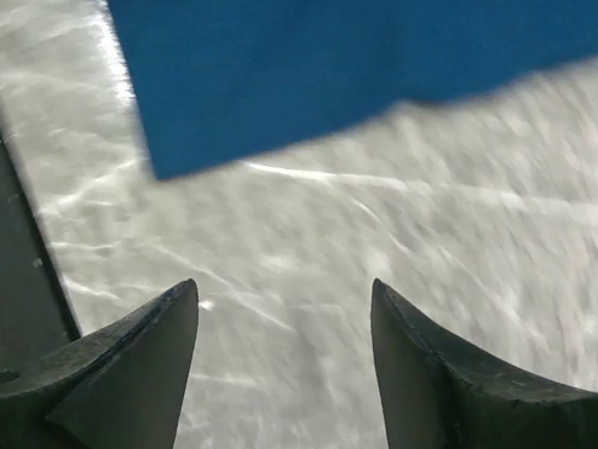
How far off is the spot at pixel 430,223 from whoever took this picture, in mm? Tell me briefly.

270 mm, roughly.

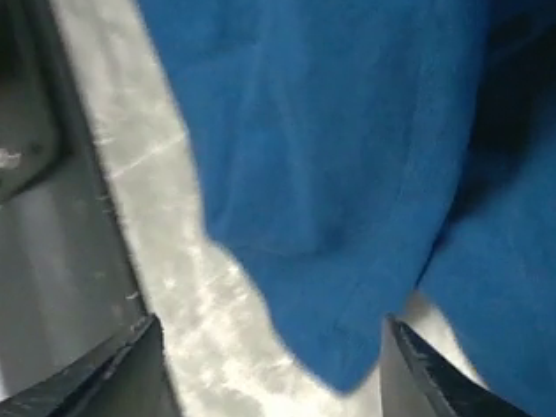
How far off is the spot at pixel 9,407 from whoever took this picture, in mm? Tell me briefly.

95 mm, roughly.

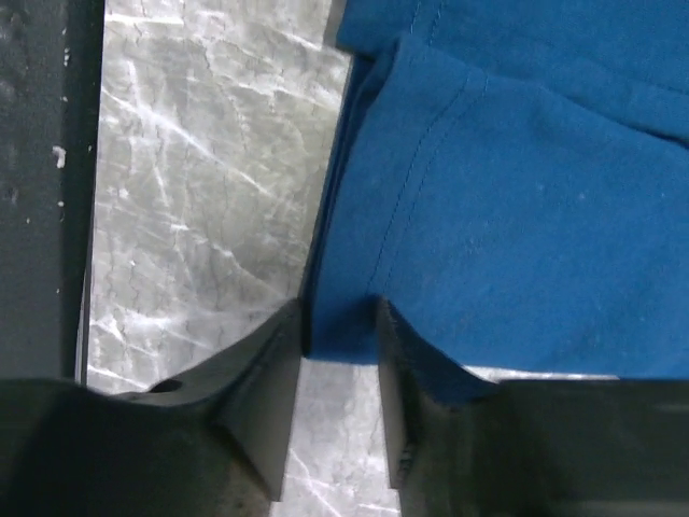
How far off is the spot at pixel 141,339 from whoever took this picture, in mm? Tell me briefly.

144 mm, roughly.

